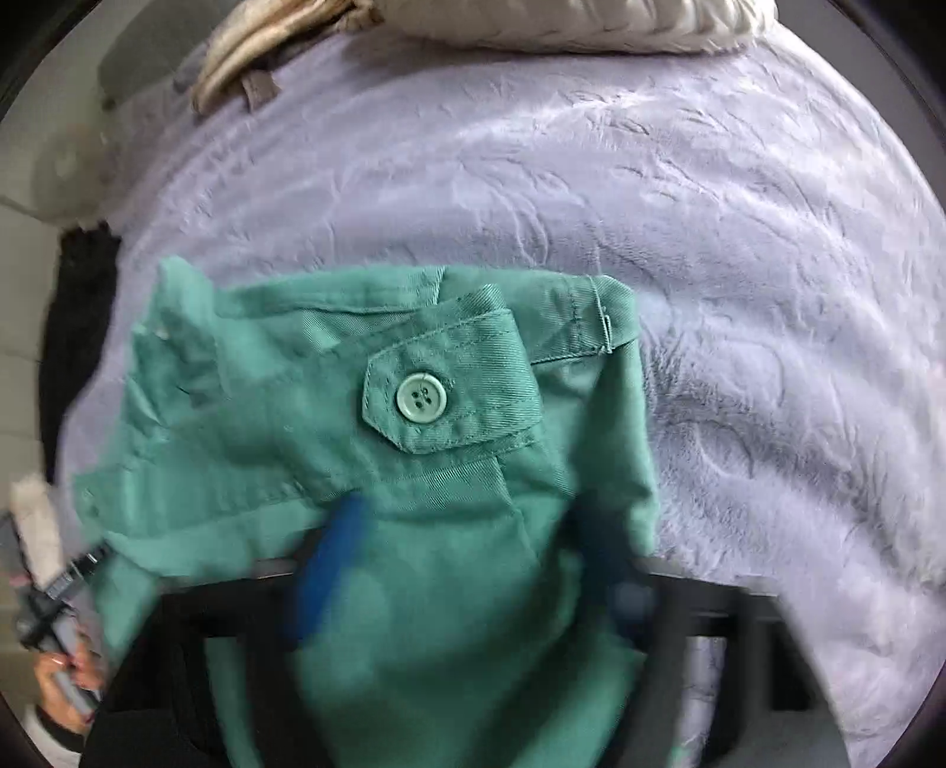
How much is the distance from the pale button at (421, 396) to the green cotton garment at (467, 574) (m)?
approximately 0.057m

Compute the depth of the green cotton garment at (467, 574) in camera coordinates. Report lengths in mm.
approximately 104mm

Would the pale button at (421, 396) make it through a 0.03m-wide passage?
yes

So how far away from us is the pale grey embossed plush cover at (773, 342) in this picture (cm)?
approximately 9.0cm

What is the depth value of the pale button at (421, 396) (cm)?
approximately 10.6cm

